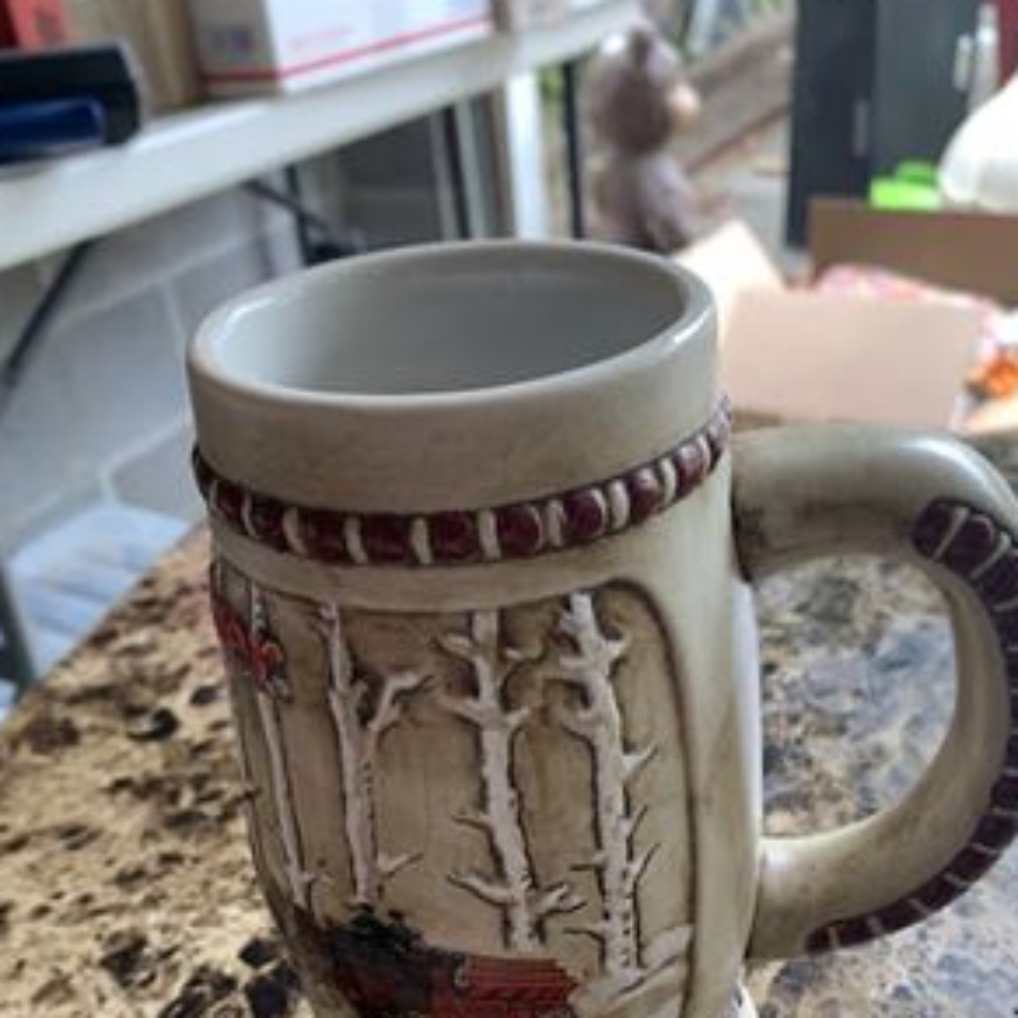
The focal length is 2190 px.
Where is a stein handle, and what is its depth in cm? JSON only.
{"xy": [991, 666], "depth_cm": 35.1}
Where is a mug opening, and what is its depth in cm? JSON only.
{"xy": [446, 320], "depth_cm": 37.8}
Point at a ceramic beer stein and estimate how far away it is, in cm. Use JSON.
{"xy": [561, 711], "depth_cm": 32.5}
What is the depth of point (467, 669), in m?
0.320
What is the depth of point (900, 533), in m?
0.343
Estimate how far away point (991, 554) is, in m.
0.340
